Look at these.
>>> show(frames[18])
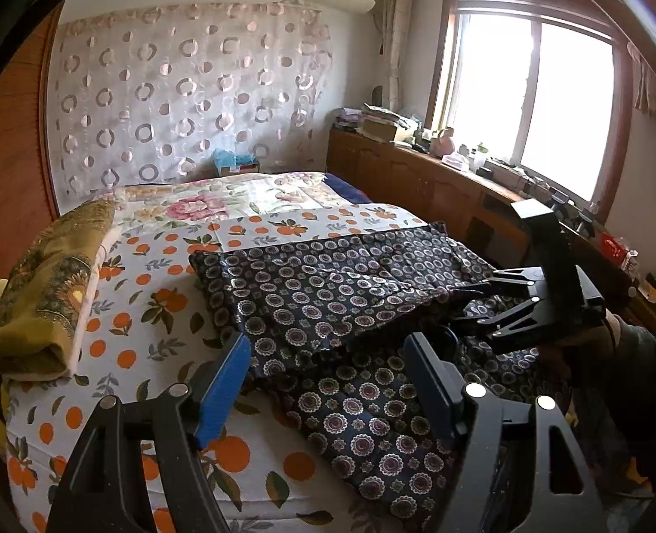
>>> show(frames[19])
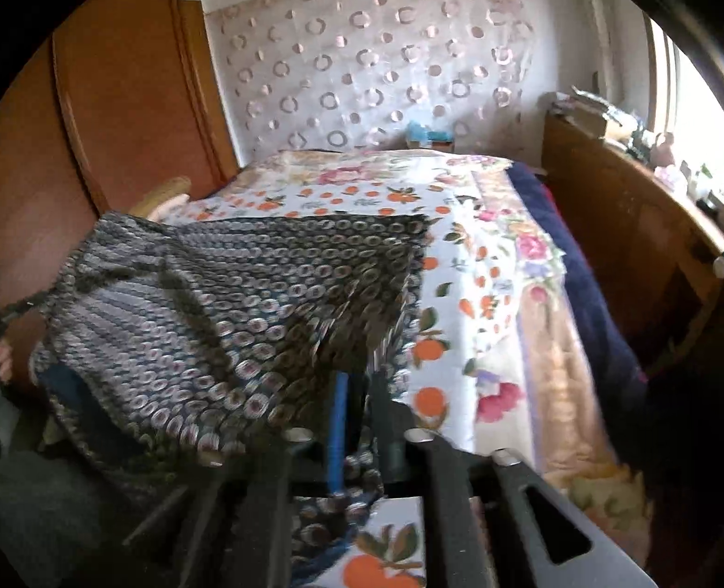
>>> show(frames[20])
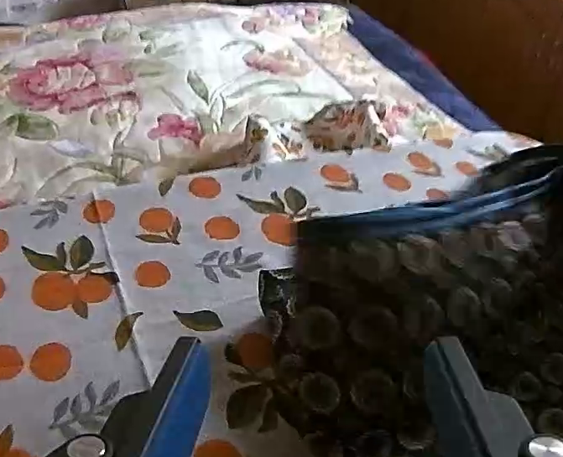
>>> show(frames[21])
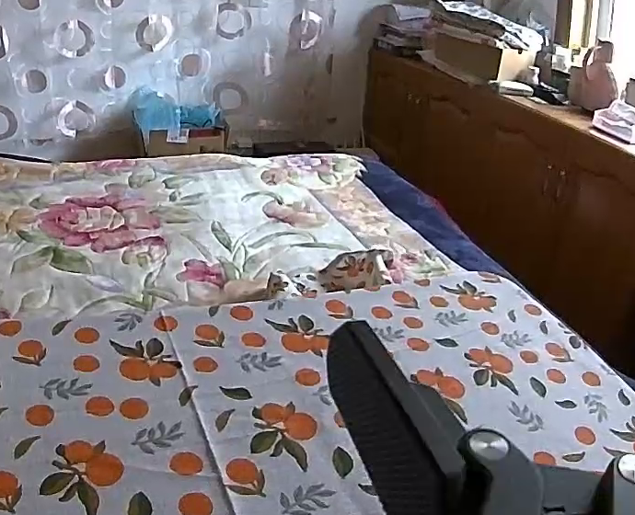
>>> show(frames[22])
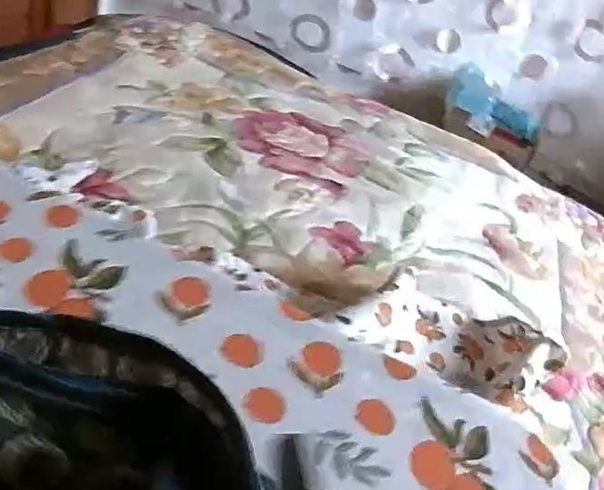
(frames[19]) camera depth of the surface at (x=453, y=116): 1616 mm
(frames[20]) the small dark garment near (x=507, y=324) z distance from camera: 188 mm
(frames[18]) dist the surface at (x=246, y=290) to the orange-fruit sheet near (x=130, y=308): 130 mm
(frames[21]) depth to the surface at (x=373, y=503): 326 mm
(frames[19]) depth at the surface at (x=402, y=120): 1731 mm
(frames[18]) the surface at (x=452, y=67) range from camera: 1385 mm
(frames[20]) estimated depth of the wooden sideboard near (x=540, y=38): 1334 mm
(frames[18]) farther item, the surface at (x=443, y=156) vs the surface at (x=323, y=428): the surface at (x=443, y=156)
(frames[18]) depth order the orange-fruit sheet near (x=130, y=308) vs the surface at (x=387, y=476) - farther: the orange-fruit sheet near (x=130, y=308)
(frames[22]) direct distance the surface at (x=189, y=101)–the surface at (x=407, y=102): 1025 mm
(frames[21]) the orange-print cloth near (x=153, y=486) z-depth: 305 mm
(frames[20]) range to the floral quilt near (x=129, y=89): 918 mm
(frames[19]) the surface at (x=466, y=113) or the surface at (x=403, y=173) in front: the surface at (x=403, y=173)
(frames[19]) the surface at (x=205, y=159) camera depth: 1170 mm
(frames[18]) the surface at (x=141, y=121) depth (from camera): 1282 mm
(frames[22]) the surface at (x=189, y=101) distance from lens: 1086 mm
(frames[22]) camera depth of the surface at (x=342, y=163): 1058 mm
